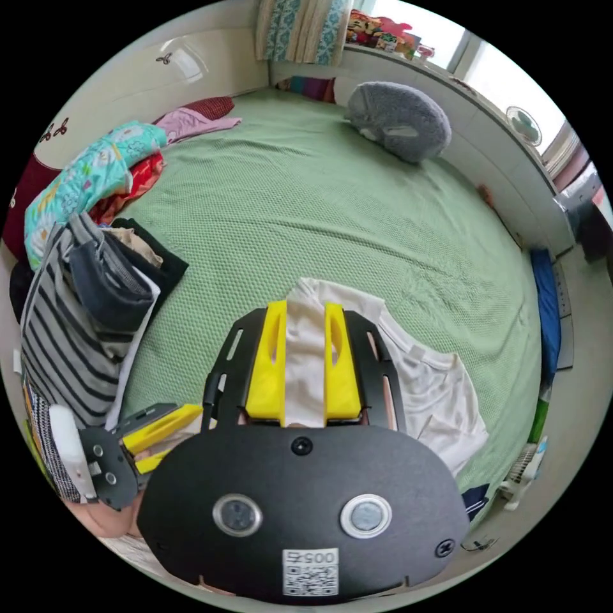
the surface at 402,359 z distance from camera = 0.28 m.
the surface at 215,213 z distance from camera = 0.32 m.
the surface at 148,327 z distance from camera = 0.24 m.
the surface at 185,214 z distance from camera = 0.31 m.
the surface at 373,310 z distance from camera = 0.30 m.
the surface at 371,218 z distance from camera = 0.37 m.
